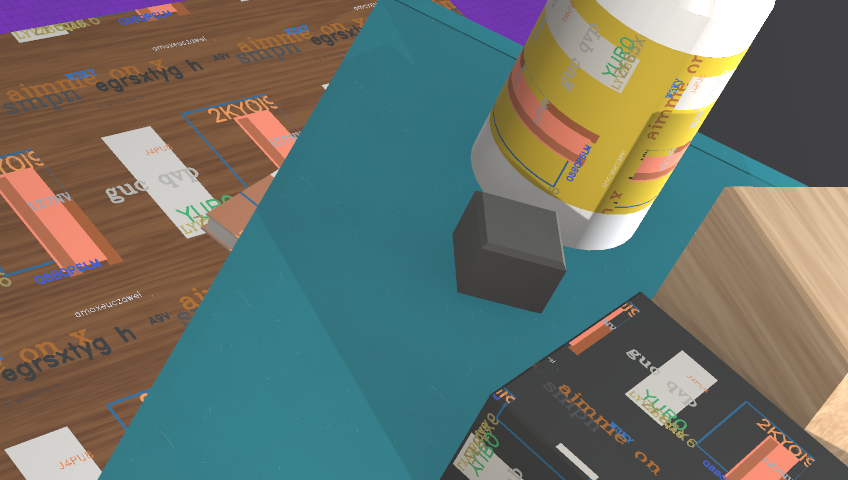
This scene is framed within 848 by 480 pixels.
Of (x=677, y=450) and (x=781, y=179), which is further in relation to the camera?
(x=781, y=179)

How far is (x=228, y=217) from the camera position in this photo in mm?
971

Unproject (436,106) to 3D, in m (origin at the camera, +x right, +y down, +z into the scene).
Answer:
(0.004, -0.042, 0.558)

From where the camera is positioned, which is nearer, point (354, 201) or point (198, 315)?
point (198, 315)

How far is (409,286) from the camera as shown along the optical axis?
490 mm

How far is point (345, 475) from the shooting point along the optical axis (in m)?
0.430

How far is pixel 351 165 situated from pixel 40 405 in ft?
1.222

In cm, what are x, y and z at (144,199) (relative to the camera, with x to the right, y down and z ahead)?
(-15.3, -2.2, 97.4)

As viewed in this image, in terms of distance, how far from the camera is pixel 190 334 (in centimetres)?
44.5

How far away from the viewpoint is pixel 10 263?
2.956 ft

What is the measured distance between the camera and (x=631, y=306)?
452 mm

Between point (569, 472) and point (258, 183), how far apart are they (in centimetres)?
61.9

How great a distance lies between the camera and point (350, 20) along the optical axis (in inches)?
46.47

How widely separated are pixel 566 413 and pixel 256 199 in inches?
23.44

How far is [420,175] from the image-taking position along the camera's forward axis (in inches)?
20.83

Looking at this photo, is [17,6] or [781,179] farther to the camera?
[17,6]

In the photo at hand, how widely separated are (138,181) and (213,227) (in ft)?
0.168
